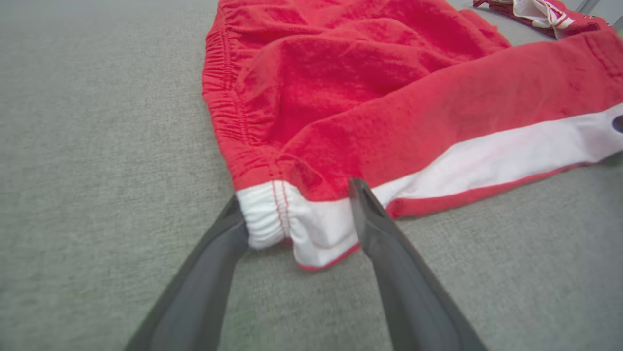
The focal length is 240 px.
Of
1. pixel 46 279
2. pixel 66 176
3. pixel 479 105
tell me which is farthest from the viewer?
pixel 479 105

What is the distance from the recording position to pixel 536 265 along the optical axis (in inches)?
4.73

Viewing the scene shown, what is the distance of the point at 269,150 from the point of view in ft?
0.367

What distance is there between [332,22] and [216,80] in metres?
0.120

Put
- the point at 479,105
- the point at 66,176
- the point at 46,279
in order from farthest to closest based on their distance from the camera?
the point at 479,105
the point at 66,176
the point at 46,279

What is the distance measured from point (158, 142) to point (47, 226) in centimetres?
6.1

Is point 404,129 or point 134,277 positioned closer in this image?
point 134,277

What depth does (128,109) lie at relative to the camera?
0.480ft

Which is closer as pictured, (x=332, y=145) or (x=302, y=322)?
(x=302, y=322)

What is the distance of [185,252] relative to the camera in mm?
102

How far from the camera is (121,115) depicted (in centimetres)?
14.3

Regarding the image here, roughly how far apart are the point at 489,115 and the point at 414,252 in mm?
126

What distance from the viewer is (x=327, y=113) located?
13.1 centimetres

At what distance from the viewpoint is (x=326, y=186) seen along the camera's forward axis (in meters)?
0.113

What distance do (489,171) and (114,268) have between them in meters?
0.195

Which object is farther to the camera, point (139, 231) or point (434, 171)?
point (434, 171)

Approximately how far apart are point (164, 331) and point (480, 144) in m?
0.173

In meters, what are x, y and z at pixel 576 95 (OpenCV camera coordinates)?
(0.209, -0.058, 0.176)

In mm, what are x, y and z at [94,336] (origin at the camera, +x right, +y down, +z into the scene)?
(-79, 61, 82)

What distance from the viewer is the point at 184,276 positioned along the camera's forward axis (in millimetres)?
61

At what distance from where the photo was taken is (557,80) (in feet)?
0.551

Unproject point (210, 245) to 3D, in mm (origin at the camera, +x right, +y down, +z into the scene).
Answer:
(-29, 23, 70)

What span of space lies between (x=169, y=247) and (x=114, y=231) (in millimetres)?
27
